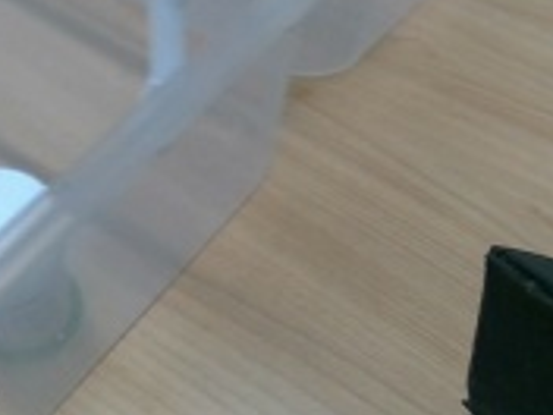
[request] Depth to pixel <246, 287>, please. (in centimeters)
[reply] 24.6 centimeters or so.
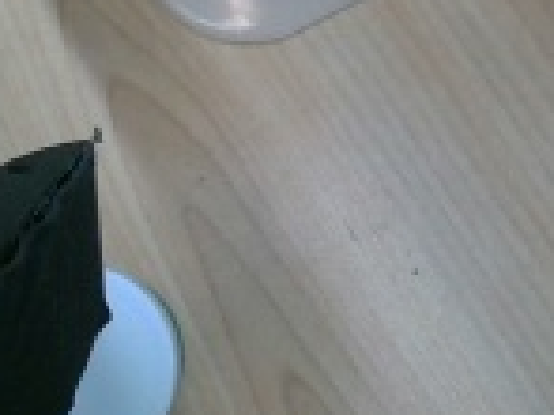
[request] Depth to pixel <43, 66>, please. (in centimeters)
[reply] 21.6 centimeters or so.
